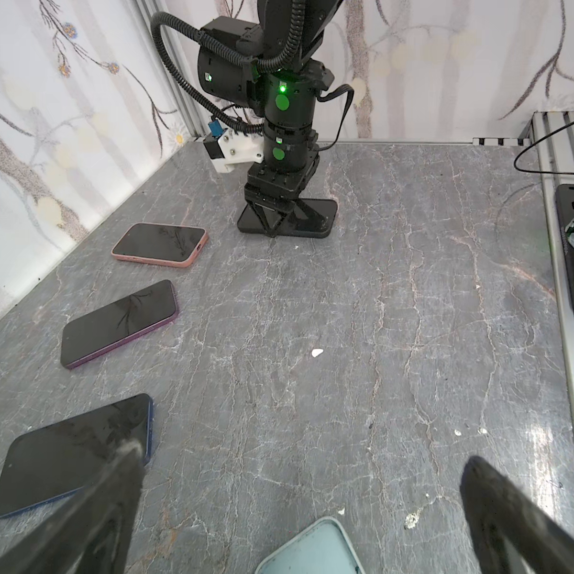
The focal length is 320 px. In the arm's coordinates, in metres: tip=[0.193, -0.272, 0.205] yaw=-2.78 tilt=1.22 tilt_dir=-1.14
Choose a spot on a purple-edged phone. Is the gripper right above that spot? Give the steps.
Purple-edged phone: at (129, 317)
Going straight down, the gripper lands at: (348, 548)
Offset right in the image ≈ -0.258 m
Offset up in the image ≈ 0.231 m
Image right, in the arm's axes = (cos(yaw), sin(yaw)) = (cos(-2.78), sin(-2.78)) = (-0.935, -0.354)
Image up, in the arm's axes = (-sin(yaw), cos(yaw)) = (0.354, -0.935)
Move = offset right * image right + offset up * image up = -0.258 * (-0.935, -0.354) + 0.231 * (0.354, -0.935) = (0.323, -0.125) m
Goal = tip + move = (0.193, -0.272) + (0.323, -0.125) = (0.516, -0.397) m
Length of the move = sqrt(0.323^2 + (-0.125)^2) = 0.346 m
Lined up (within 0.02 m)? 0.346 >= 0.02, so no
